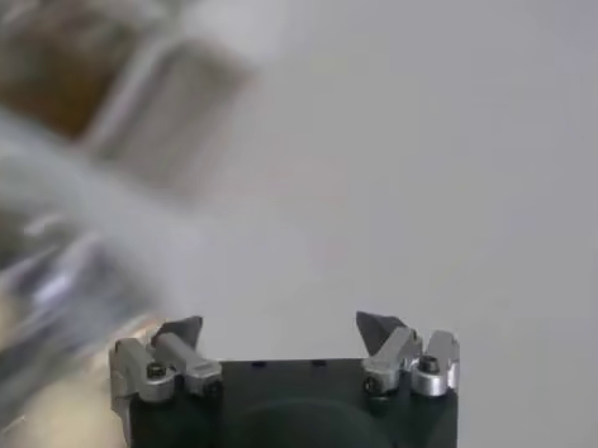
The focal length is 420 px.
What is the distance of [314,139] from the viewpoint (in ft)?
1.997

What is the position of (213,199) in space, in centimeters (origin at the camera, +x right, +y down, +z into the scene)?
(-15.4, -4.4, 74.2)

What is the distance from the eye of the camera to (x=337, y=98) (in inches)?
23.93

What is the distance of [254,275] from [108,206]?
28.9 centimetres

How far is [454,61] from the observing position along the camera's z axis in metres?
0.475

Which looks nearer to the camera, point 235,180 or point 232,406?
point 232,406

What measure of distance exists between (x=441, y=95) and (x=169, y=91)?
0.544 meters

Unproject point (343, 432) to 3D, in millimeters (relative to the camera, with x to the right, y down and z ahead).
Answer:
(13, 62, 124)

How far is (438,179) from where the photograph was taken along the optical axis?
0.436m

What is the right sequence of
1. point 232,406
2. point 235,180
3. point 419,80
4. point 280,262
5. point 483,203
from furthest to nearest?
1. point 235,180
2. point 280,262
3. point 419,80
4. point 483,203
5. point 232,406

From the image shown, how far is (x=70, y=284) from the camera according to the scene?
1.122ft

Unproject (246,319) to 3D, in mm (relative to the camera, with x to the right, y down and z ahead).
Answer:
(-75, 136, 585)

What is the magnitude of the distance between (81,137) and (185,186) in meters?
0.206

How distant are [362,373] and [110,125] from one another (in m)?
0.744

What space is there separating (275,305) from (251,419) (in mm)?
421

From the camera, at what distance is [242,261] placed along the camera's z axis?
635 mm

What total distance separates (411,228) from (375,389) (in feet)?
1.004

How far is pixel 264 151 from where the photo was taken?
0.704 metres

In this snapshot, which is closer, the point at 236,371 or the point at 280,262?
the point at 236,371

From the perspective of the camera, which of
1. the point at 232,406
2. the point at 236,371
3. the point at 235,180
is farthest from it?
the point at 235,180

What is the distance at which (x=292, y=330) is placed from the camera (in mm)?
508

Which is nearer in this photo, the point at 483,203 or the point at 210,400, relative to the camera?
the point at 210,400

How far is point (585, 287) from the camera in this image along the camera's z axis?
342 mm
